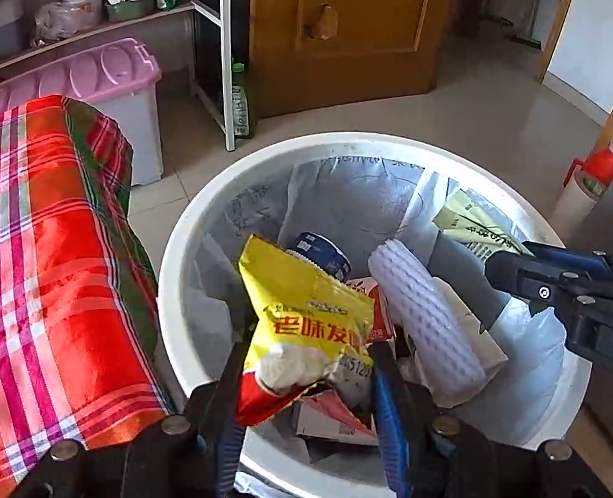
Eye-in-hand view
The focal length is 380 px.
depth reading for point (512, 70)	1.954 metres.
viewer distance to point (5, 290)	0.159 metres.
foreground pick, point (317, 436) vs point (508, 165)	Point (317, 436).
